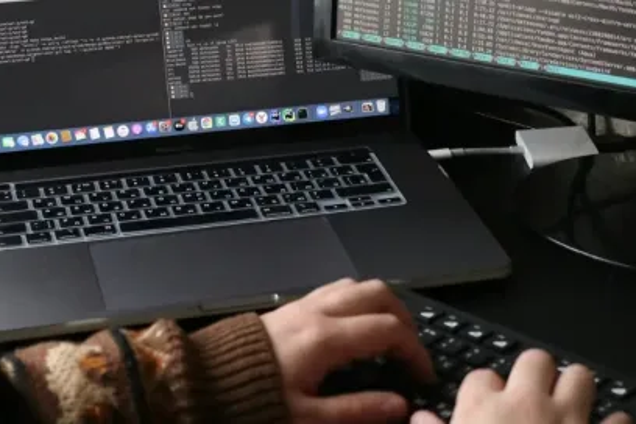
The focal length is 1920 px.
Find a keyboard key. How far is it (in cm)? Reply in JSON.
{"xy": [190, 220], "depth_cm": 126.1}
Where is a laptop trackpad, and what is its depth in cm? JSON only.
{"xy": [219, 262], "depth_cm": 121.0}
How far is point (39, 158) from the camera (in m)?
1.342
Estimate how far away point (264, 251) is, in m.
1.224
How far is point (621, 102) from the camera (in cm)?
123.1
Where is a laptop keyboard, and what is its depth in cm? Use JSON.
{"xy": [186, 198], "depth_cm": 129.4}
